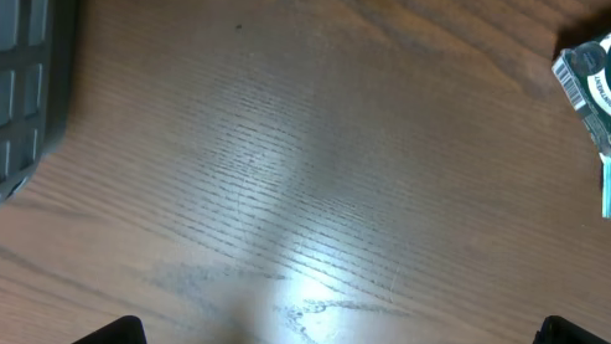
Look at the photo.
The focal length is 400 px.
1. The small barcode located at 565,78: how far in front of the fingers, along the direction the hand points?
16.6 centimeters.
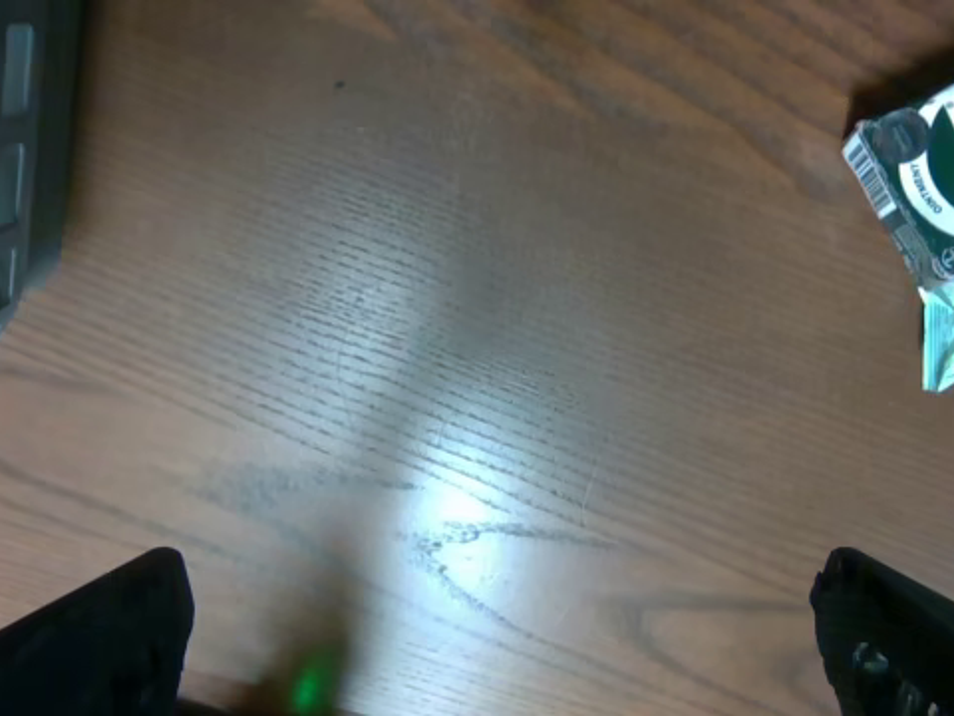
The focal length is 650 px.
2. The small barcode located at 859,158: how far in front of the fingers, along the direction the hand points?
16.8 centimeters.
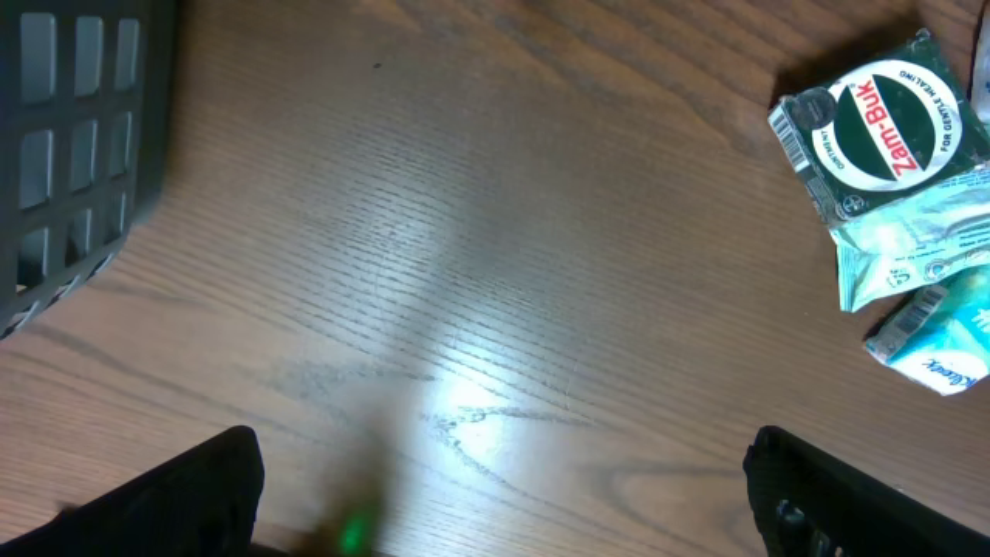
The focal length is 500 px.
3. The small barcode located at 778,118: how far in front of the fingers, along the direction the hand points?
16.9 centimeters.
